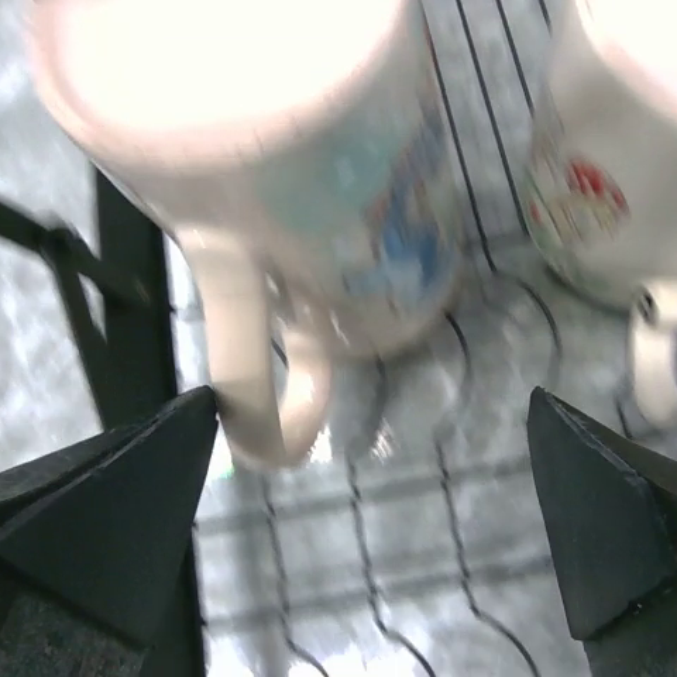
Operator: Find the depth of the cup at x=272, y=130.
Robot: 9.4 cm
Operator: Sideways move to line up with the cup at x=272, y=130, please.
Robot: 1.4 cm to the left
